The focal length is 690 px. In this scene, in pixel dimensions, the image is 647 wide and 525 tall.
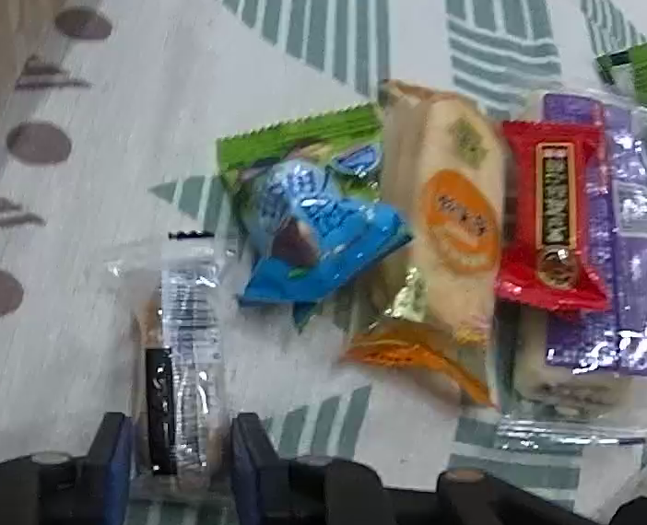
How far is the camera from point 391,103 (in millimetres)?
222

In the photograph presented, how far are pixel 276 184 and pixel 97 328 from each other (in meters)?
0.06

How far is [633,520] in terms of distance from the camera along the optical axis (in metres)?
0.16

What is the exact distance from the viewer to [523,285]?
19.6 cm

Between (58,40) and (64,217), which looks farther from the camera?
(58,40)

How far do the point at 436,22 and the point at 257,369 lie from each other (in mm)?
170

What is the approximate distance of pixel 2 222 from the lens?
0.542 feet

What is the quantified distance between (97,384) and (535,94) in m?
0.20

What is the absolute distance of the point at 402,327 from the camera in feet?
0.58

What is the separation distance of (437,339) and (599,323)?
0.06 m

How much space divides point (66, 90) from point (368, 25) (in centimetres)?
11.9

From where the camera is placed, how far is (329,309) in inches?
7.42

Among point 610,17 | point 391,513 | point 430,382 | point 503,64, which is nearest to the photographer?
point 391,513

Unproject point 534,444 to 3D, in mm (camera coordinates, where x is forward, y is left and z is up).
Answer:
(202, -67, -55)

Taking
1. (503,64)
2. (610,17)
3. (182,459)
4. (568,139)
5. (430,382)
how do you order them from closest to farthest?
(182,459) → (430,382) → (568,139) → (503,64) → (610,17)

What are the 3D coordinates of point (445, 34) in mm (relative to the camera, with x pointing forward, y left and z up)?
(267, -53, 92)

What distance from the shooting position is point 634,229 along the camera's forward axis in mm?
217

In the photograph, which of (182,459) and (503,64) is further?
(503,64)

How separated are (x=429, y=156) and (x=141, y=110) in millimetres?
86

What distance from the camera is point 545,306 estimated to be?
19.0 cm

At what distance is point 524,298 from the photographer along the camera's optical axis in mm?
192

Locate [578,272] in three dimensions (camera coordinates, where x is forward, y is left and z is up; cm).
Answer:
(19.4, -7.6, -0.3)

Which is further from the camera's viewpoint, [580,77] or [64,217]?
[580,77]
